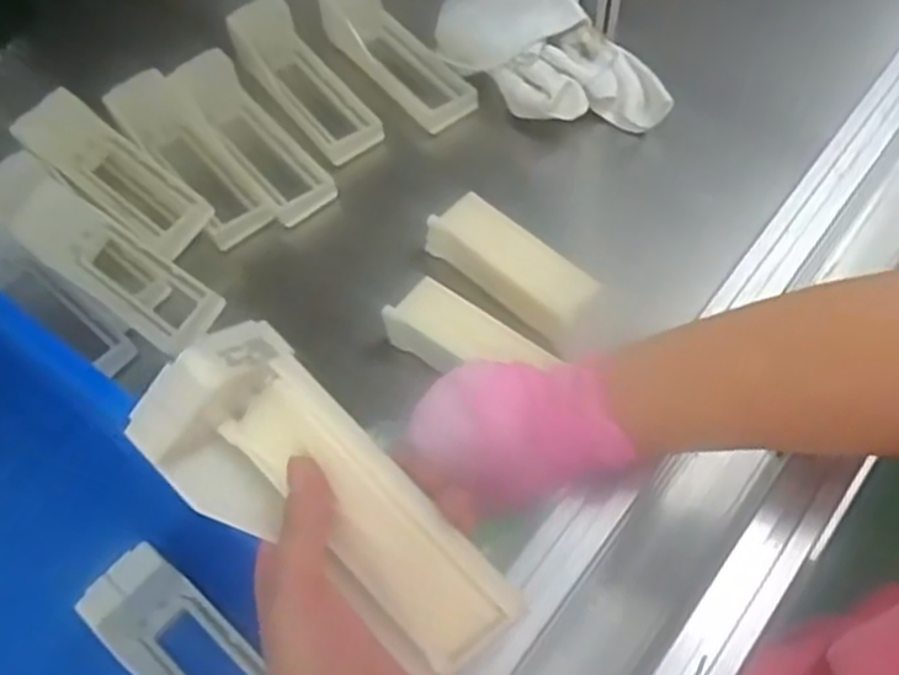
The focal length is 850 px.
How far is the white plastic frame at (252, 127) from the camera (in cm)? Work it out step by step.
Edges: (196, 55), (315, 211)
Real size ≈ 15.7 cm
Apparent size = √((315 − 196)² + (211 − 55)²) = 196 px
Depth = focal length × real size / apparent size = 850 × 15.7 / 196 = 68.1 cm
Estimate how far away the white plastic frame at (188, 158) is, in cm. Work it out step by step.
Edges: (127, 79), (252, 233)
Real size ≈ 15.7 cm
Apparent size = √((252 − 127)² + (233 − 79)²) = 198 px
Depth = focal length × real size / apparent size = 850 × 15.7 / 198 = 67.4 cm
